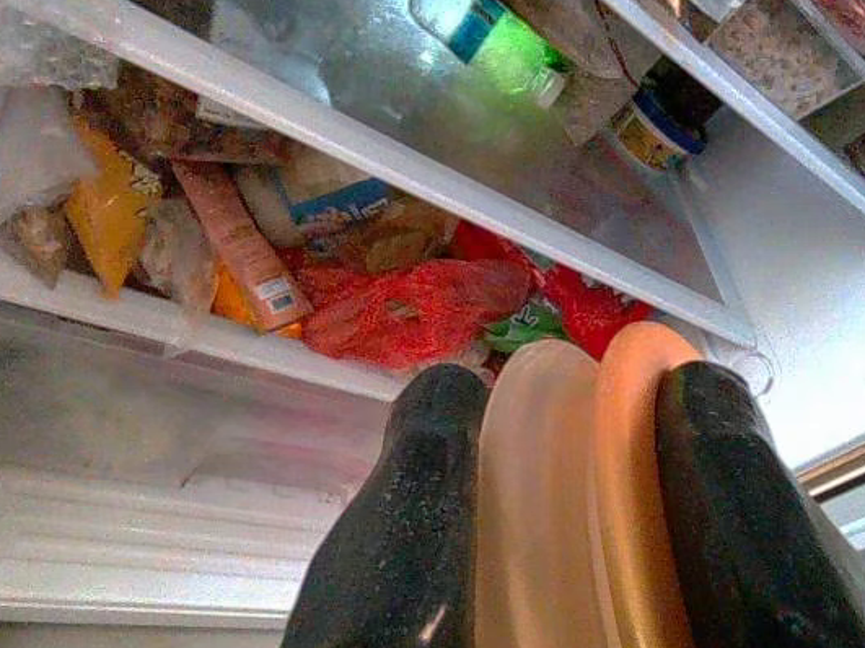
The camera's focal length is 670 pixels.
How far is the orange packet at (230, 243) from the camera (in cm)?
51.3
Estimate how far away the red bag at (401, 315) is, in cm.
57.3
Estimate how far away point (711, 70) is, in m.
0.365
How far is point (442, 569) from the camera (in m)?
0.062
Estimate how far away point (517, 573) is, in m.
0.074
